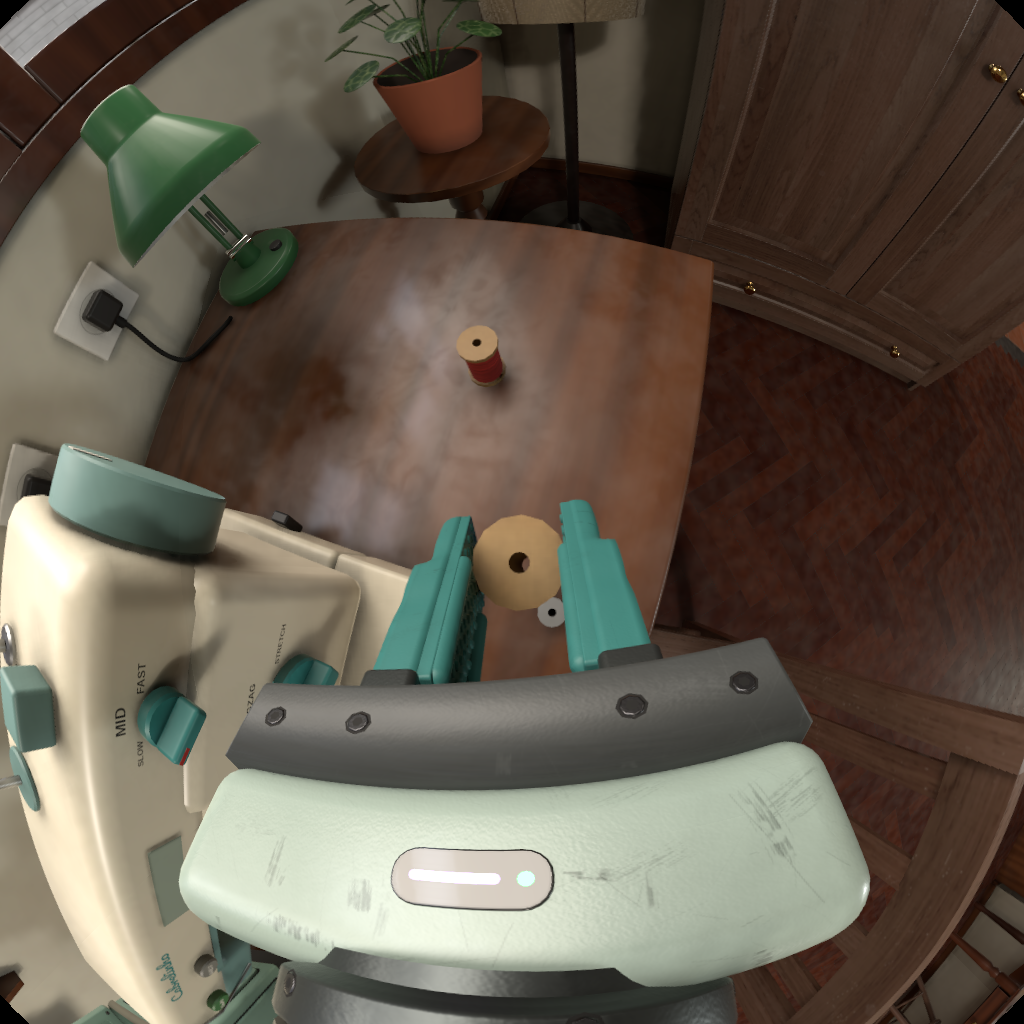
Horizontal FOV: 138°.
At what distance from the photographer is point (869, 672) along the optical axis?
88.3cm

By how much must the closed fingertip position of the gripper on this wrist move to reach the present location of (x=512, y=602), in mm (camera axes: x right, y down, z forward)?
(-3, 18, -20)

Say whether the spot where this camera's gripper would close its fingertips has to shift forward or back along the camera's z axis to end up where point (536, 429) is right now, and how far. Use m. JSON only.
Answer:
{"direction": "forward", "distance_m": 0.169}

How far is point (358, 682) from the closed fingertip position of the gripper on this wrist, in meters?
0.173

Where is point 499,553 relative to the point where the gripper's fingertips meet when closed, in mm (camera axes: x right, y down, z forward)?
(-7, 2, -17)

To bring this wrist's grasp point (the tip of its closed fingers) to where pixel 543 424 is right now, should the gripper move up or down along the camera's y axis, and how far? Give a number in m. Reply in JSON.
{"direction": "up", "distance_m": 0.078}

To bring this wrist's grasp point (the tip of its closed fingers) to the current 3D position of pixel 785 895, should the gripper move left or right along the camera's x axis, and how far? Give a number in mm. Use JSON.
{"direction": "right", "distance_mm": 25}

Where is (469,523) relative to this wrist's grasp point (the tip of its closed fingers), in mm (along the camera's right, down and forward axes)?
(-18, -7, -10)

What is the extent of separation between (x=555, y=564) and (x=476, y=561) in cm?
2.6

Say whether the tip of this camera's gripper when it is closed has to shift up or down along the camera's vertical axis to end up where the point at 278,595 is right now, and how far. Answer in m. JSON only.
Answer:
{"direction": "down", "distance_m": 0.026}

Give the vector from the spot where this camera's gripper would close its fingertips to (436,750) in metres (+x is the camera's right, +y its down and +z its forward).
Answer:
(-0.014, 0.023, -0.099)

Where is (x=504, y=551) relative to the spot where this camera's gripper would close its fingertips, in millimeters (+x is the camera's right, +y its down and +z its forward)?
(-6, 2, -17)

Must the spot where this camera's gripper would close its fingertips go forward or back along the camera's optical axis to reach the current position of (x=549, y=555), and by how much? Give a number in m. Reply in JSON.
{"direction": "back", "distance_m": 0.019}

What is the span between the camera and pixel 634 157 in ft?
3.657

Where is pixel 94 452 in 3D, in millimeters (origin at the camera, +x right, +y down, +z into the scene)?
(-180, -26, 118)

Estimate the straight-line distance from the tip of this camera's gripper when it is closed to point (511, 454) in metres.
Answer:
0.177

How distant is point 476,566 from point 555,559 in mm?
26

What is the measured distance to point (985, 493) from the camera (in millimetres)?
877

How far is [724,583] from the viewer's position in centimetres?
99.2

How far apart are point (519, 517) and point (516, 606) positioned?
2.9 centimetres
